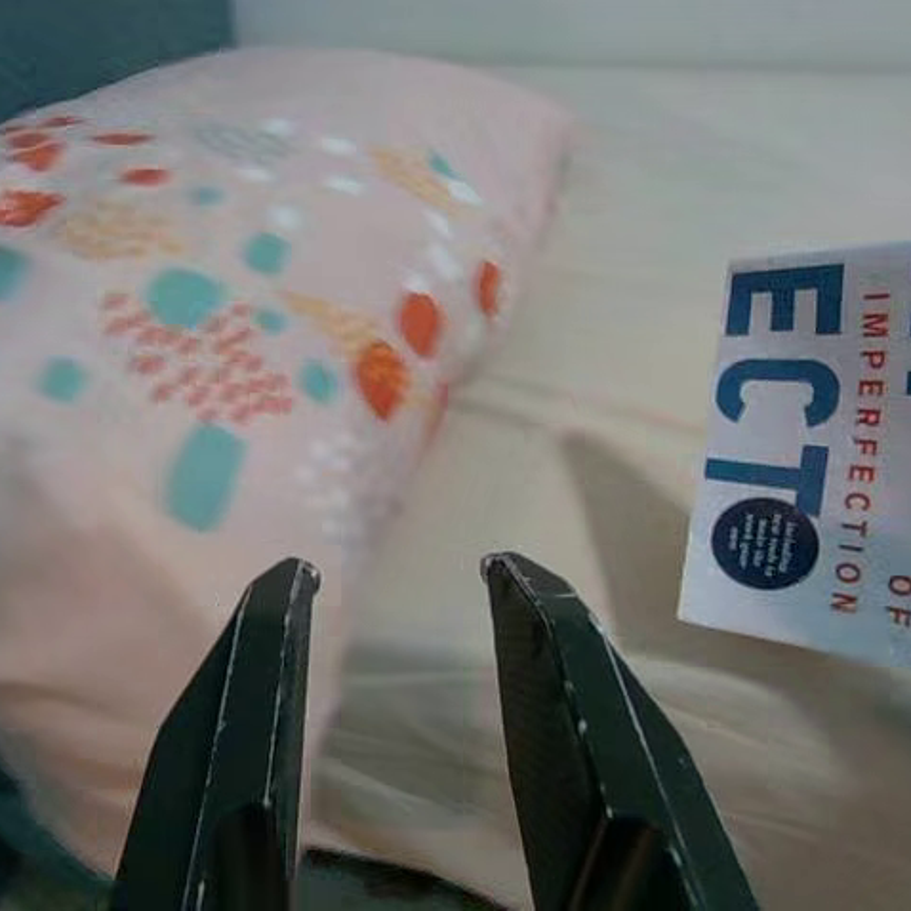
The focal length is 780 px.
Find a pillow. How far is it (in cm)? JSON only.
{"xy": [58, 361], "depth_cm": 27.6}
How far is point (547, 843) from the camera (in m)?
0.081
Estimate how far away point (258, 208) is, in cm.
35.0
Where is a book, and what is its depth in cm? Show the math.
Position in the image: (837, 454)
Endpoints: (814, 252), (814, 648)
Size in the image = 648 − 252 = 396 px
True size ≈ 14.3 cm
Distance = focal length × true size ÷ size in the image = 780 × 14.3 ÷ 396 = 28.2 cm
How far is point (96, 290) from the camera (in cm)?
29.3
